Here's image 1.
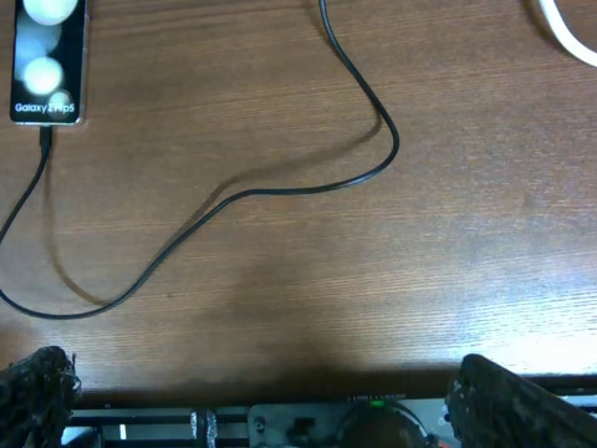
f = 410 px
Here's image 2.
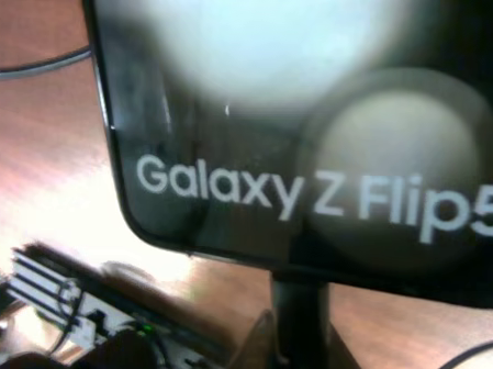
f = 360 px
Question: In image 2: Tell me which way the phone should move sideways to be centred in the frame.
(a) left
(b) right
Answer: a

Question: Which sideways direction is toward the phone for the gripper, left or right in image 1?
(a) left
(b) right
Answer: a

